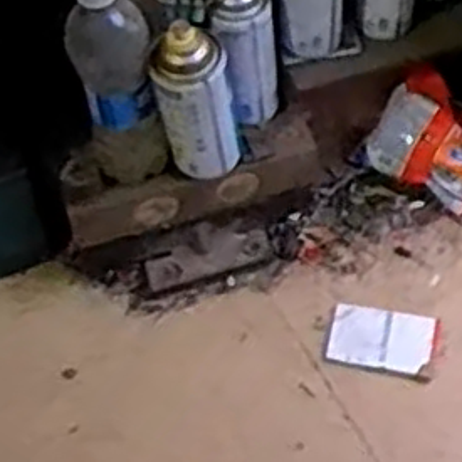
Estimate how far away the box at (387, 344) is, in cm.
99.6
